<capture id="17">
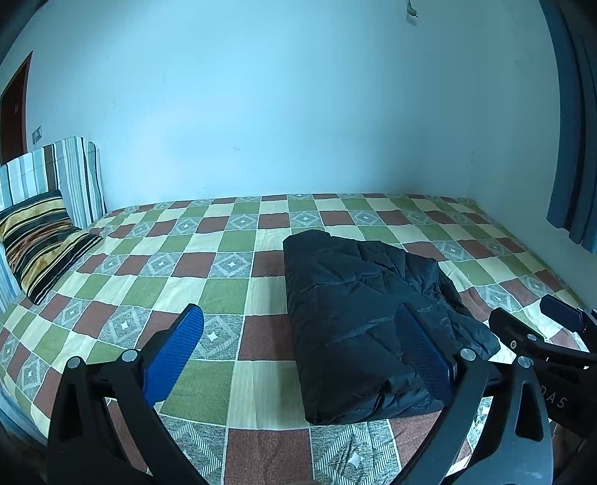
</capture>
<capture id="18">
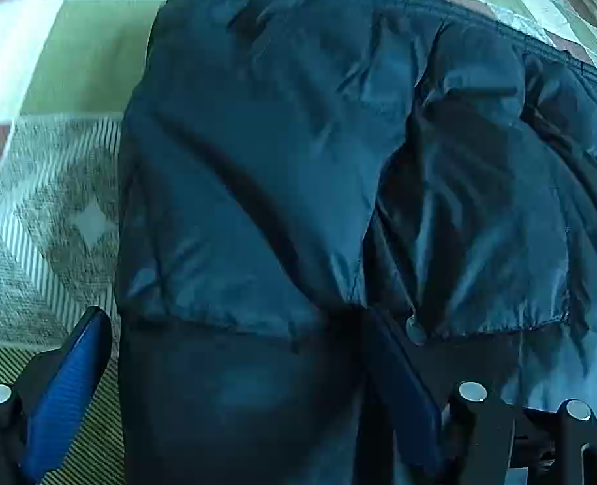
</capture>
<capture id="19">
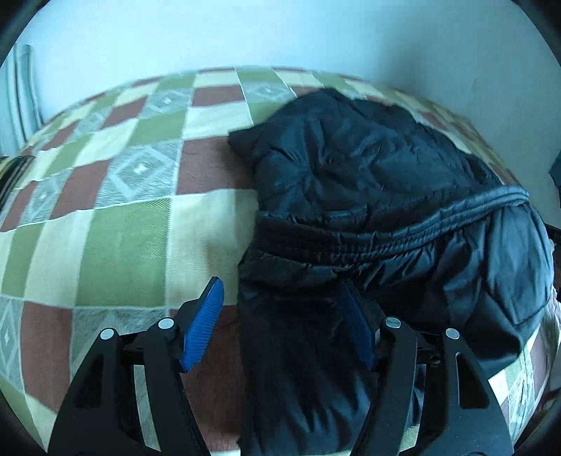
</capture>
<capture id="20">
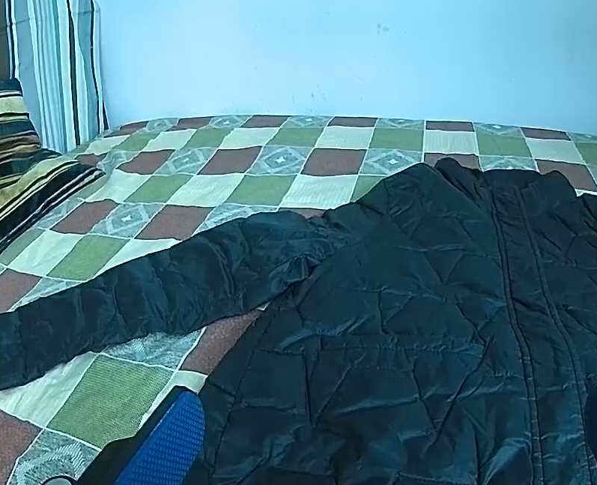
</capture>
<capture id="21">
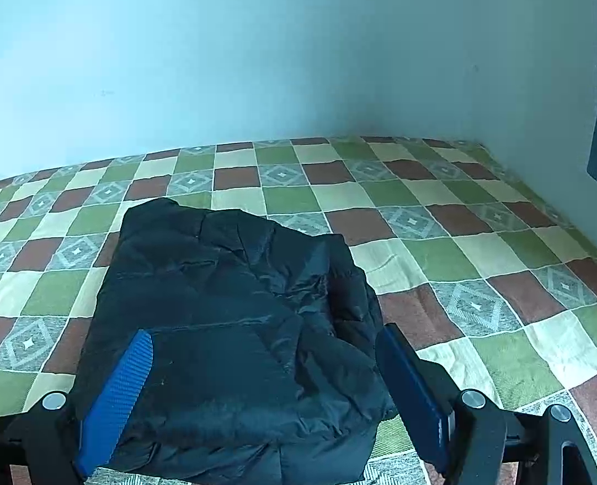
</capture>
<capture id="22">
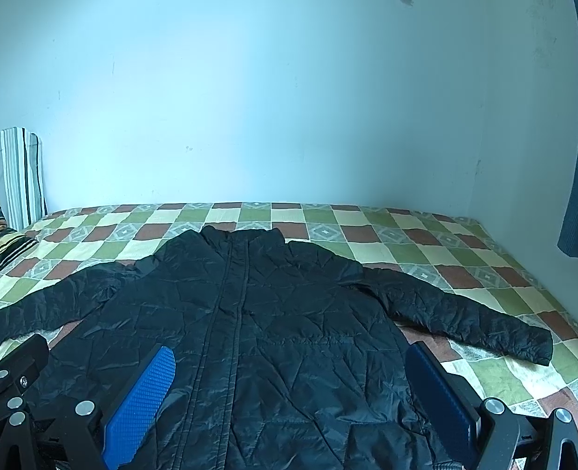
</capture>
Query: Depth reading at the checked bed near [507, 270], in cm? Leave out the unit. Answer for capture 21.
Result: 45.1
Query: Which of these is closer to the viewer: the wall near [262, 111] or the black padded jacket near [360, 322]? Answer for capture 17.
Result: black padded jacket
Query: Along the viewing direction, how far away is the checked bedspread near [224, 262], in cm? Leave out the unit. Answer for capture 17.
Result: 53.9
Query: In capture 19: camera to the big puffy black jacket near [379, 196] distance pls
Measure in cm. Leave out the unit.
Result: 16.7
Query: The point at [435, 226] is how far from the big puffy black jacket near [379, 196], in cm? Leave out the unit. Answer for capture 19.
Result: 5.5
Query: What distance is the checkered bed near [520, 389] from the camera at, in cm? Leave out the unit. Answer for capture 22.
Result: 27.5
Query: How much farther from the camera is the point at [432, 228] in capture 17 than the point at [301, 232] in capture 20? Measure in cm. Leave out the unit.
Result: 12.2
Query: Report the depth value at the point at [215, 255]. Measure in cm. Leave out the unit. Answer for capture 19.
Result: 16.2
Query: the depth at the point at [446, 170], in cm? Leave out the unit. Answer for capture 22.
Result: 93.1
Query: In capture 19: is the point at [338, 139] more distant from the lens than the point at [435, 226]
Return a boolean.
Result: True
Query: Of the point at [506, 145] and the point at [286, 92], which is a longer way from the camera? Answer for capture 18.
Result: point at [506, 145]
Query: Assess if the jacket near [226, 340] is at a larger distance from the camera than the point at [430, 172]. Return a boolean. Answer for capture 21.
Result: False
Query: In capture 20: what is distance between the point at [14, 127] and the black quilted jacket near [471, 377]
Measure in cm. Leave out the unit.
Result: 99.7
